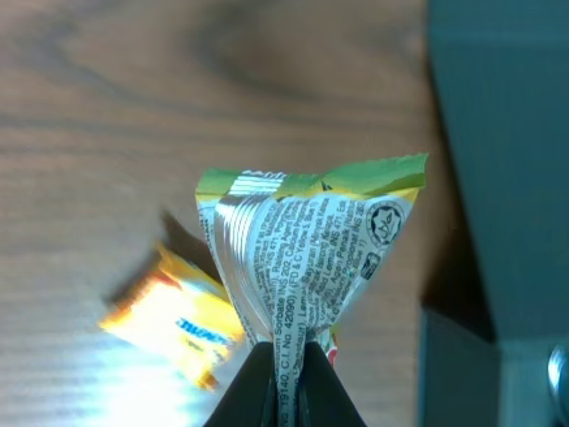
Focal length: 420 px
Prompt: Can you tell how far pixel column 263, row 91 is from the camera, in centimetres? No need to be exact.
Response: 25 centimetres.

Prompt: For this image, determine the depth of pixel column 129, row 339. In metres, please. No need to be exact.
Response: 0.22 metres.

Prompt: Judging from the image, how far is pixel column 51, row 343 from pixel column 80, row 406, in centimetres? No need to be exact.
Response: 4 centimetres.

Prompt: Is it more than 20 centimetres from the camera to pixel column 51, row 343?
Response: Yes.

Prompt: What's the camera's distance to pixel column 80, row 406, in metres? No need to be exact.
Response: 0.25 metres.

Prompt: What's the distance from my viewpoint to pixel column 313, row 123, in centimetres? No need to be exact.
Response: 25 centimetres.

